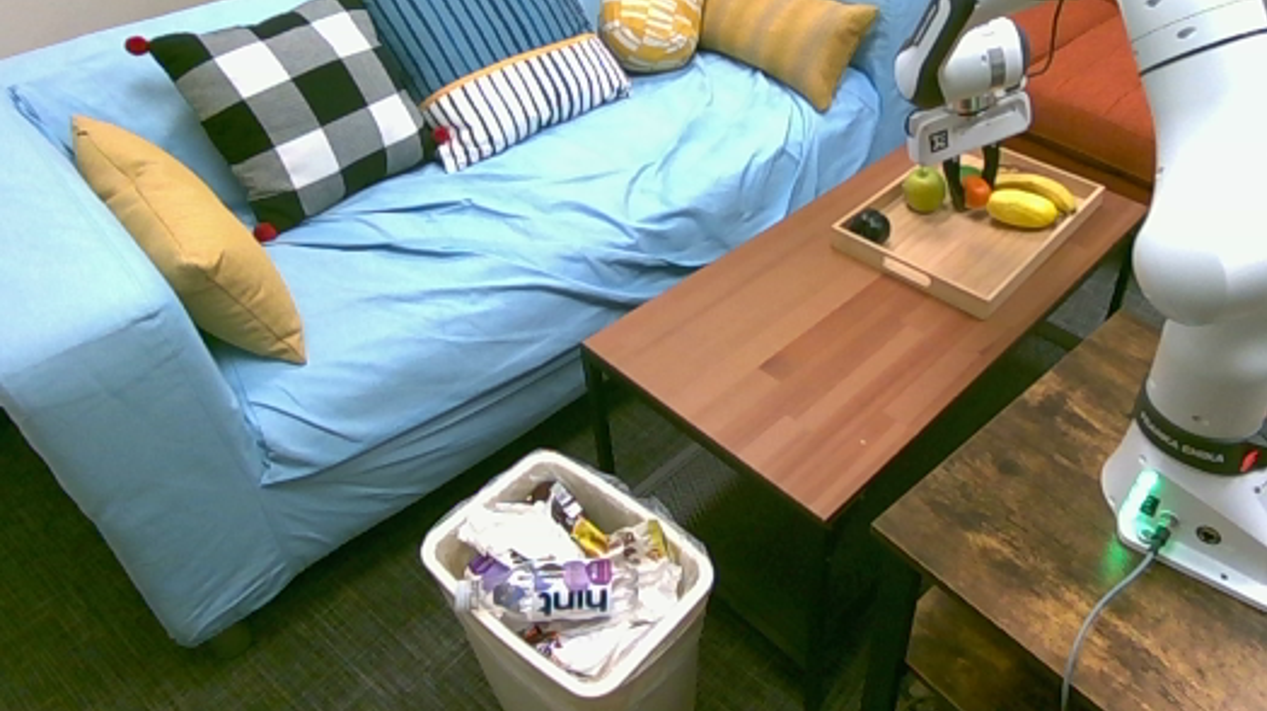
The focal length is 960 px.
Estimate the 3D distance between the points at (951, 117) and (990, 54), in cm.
16.8
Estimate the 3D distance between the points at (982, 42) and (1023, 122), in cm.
24.5
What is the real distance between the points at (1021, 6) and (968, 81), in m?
0.172
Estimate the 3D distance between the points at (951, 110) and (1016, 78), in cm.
14.0
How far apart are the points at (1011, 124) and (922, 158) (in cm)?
15.5
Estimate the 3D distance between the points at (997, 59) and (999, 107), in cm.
19.1
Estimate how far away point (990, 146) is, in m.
1.458
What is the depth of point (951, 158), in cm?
144.0
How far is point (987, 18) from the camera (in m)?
1.110
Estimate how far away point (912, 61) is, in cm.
124.2
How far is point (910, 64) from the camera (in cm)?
124.8
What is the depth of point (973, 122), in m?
1.421
